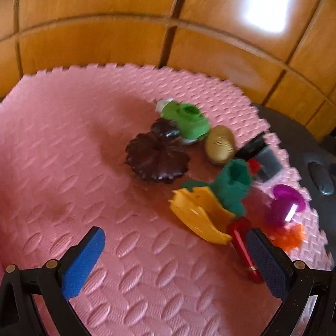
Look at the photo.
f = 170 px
Of pixel (220, 208) and pixel (161, 77), which is a longer way from the camera?
pixel (161, 77)
Give me the depth of the pink mat located at (66, 178). Round it.
about 16 cm
In terms of distance from the camera, by what margin does pixel (233, 46) exceed pixel (171, 149)? Round it.
about 18 cm
Distance from camera to pixel (261, 151): does it exceed 40 cm?
no
Please tell me the depth of pixel (197, 94) as seen from the camera. Round it.
about 32 cm
Give me the depth of pixel (280, 57). Round it.
about 36 cm
need distance pixel (161, 77) to the pink mat located at (66, 178)
Round it.
about 28 cm
